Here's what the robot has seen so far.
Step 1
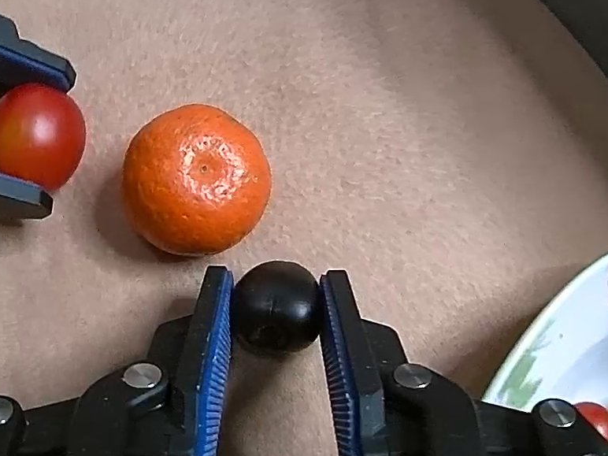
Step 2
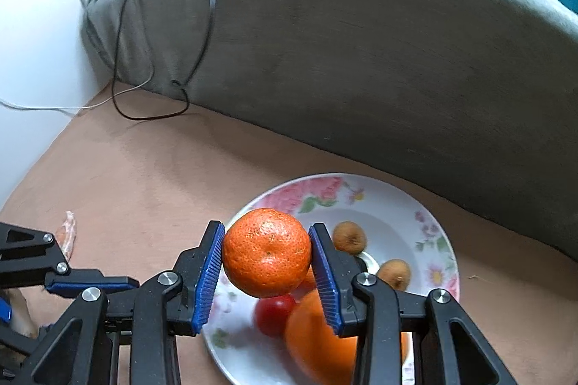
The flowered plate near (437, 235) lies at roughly 5.9 inches from the camera.
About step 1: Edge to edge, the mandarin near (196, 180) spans 1.6 inches.
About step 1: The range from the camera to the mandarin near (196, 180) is 4.6 inches.
